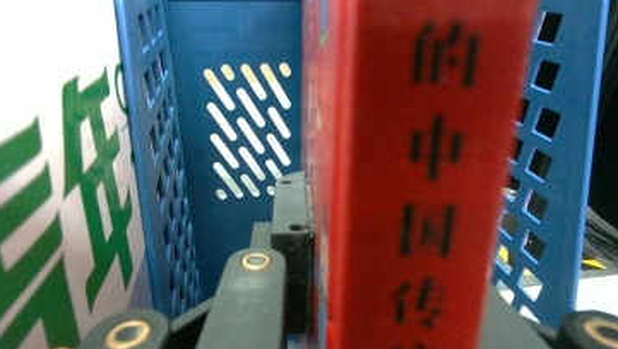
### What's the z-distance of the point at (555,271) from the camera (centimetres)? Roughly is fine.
16

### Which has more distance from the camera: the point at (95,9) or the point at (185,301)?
point at (185,301)

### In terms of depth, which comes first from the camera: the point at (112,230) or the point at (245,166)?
point at (112,230)

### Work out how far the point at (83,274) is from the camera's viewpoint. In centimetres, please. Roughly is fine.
7

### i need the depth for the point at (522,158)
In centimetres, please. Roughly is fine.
18

